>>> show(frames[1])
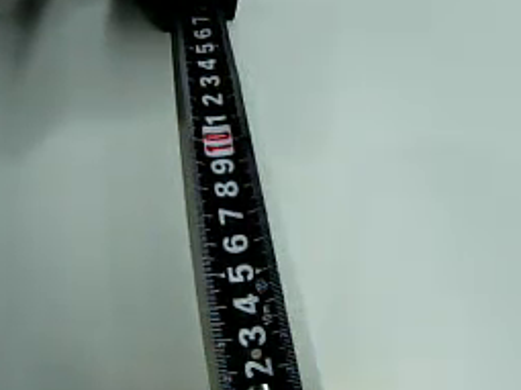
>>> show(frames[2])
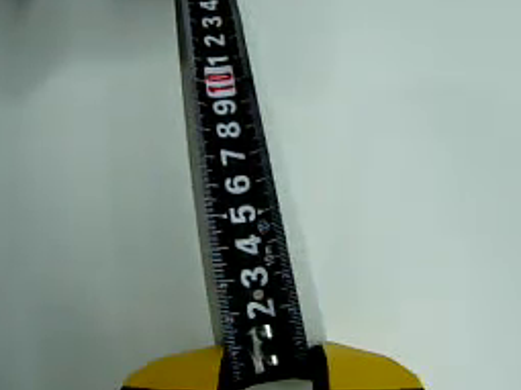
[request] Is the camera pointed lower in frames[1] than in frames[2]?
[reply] no
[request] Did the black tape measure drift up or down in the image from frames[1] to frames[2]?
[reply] up
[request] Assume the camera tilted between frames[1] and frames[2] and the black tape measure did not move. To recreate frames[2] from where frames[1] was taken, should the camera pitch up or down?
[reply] down
